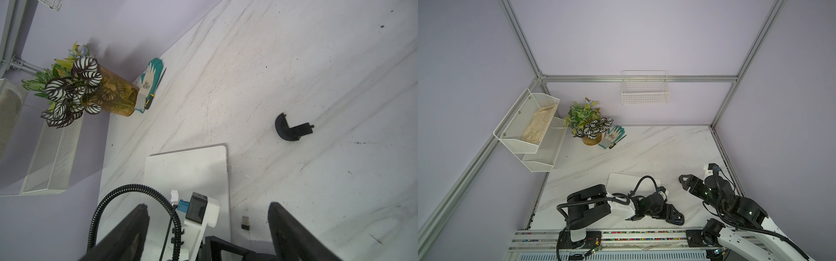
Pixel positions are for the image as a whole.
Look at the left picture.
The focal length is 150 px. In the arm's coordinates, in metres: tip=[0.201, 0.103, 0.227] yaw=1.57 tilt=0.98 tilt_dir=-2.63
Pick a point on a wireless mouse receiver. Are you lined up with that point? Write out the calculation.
Wireless mouse receiver: pixel (245, 222)
Where the gripper would land if it went straight down: (279, 194)
Offset right in the image ≈ -0.067 m
Offset up in the image ≈ -0.049 m
Image right, in the arm's axes = (cos(yaw), sin(yaw)) = (cos(1.57), sin(1.57)) = (0.001, 1.000)
Image up, in the arm's axes = (-sin(yaw), cos(yaw)) = (-1.000, 0.001)
Move = offset right * image right + offset up * image up = -0.067 * (0.001, 1.000) + (-0.049) * (-1.000, 0.001) = (0.049, -0.067) m
Target = tip + move = (0.201, 0.103) + (0.049, -0.067) = (0.250, 0.036) m
Distance to move = sqrt(0.049^2 + (-0.067)^2) = 0.083 m
Lined up (within 0.02 m)? 0.083 >= 0.02, so no
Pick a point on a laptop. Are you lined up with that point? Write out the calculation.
Laptop: pixel (188, 167)
Where the gripper would land if it went straight down: (279, 194)
Offset right in the image ≈ -0.206 m
Offset up in the image ≈ 0.053 m
Image right, in the arm's axes = (cos(yaw), sin(yaw)) = (cos(1.57), sin(1.57)) = (0.001, 1.000)
Image up, in the arm's axes = (-sin(yaw), cos(yaw)) = (-1.000, 0.001)
Move = offset right * image right + offset up * image up = -0.206 * (0.001, 1.000) + 0.053 * (-1.000, 0.001) = (-0.053, -0.206) m
Target = tip + move = (0.201, 0.103) + (-0.053, -0.206) = (0.148, -0.103) m
Distance to move = sqrt((-0.053)^2 + (-0.206)^2) = 0.213 m
Lined up (within 0.02 m)? 0.213 >= 0.02, so no
